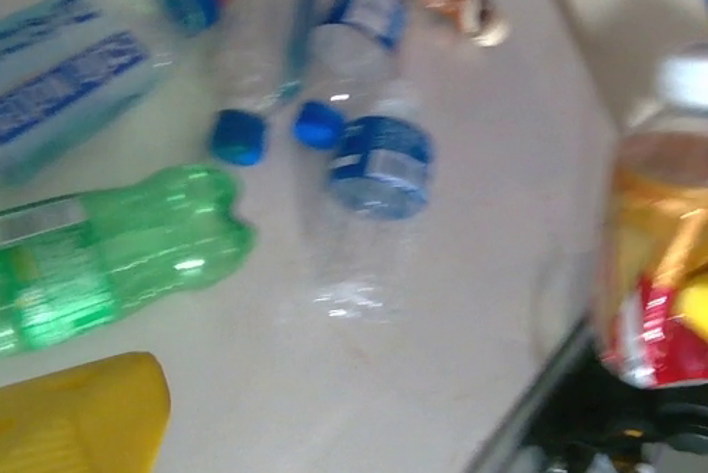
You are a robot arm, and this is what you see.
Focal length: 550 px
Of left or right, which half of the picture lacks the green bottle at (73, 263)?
Right

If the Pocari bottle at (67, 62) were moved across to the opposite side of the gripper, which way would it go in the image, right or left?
Right

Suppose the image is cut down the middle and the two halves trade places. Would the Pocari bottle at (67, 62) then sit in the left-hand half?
No

